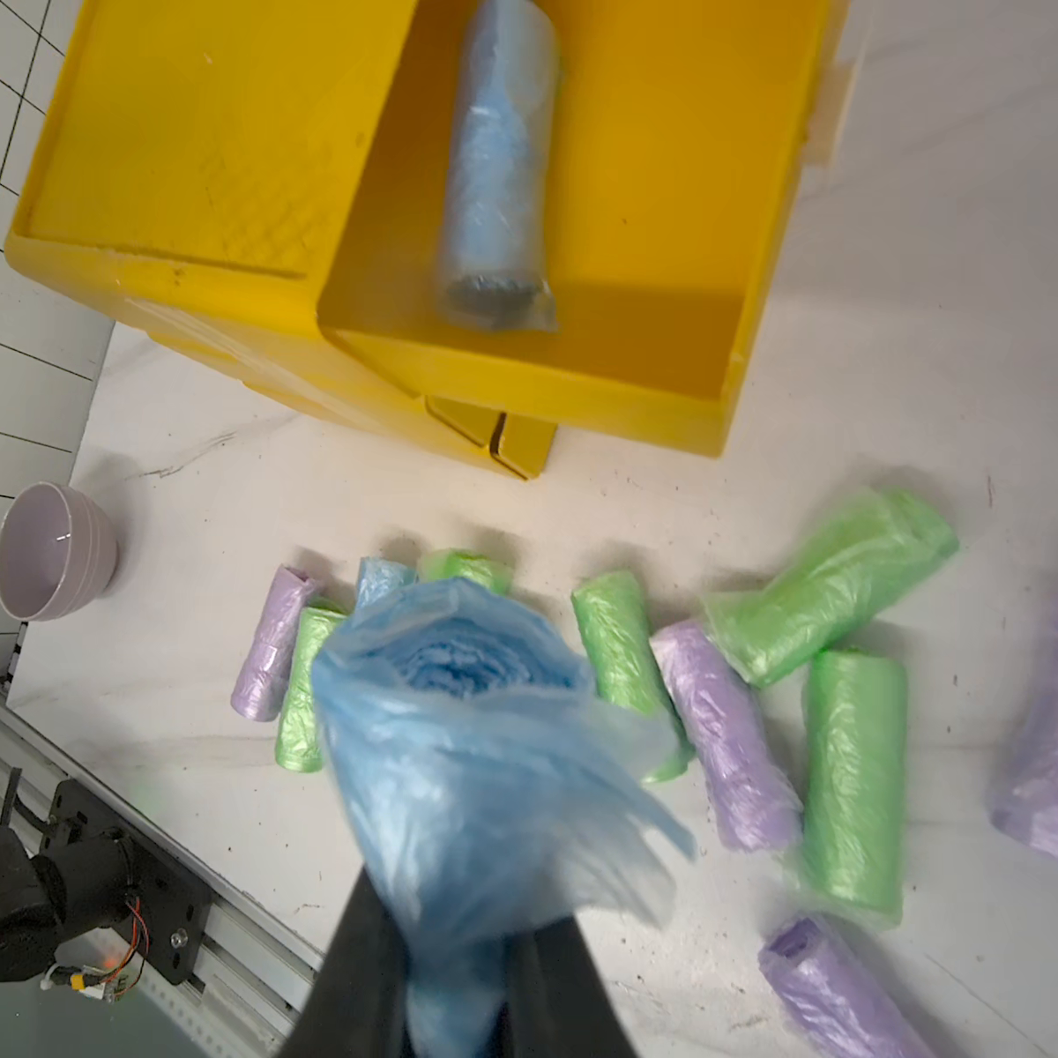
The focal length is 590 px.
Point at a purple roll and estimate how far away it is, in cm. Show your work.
Pixel: (756, 806)
Edge pixels: (695, 748), (761, 725)
Apparent size = sqrt((761 - 695)**2 + (748 - 725)**2) = 70 px
Physical size ~ 3.3 cm
Distance from the camera = focal length * physical size / apparent size = 590 * 3.3 / 70 = 27.8 cm
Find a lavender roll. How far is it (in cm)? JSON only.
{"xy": [262, 681], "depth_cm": 42.4}
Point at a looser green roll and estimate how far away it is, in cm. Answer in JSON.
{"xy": [885, 541], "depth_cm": 27.2}
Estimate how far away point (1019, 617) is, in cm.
27.4
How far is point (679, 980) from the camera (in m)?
0.309
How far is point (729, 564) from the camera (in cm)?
32.9
